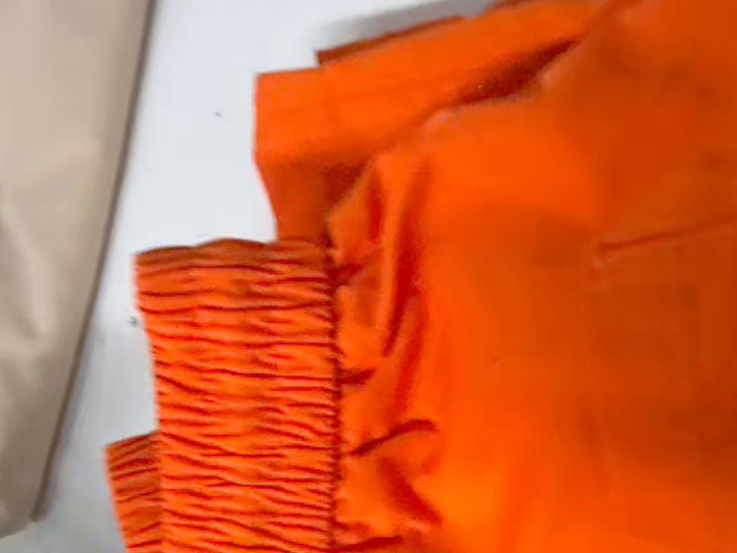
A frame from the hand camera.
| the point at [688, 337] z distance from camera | 14.1 centimeters |
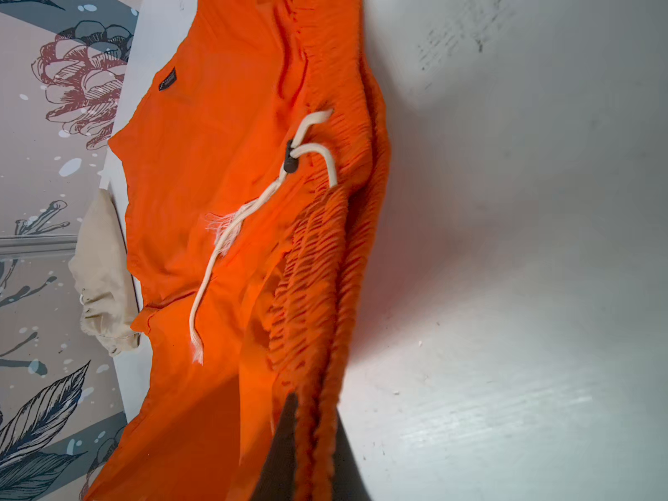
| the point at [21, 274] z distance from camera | 65.2 centimeters |
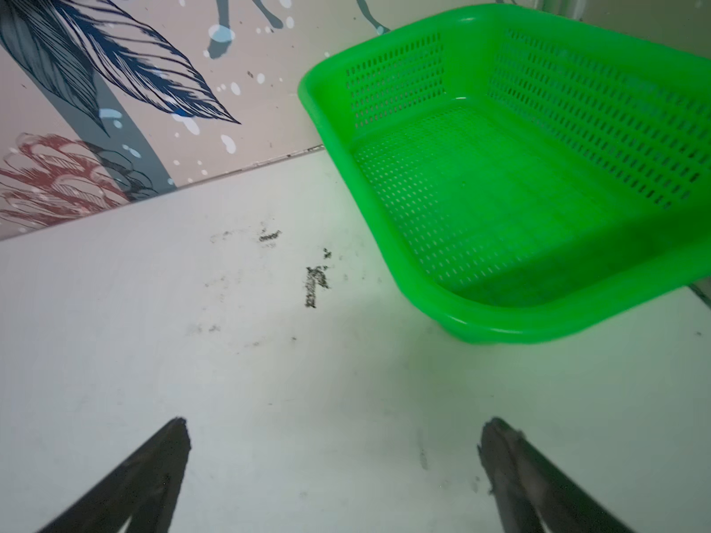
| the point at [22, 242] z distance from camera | 43.3 centimeters |
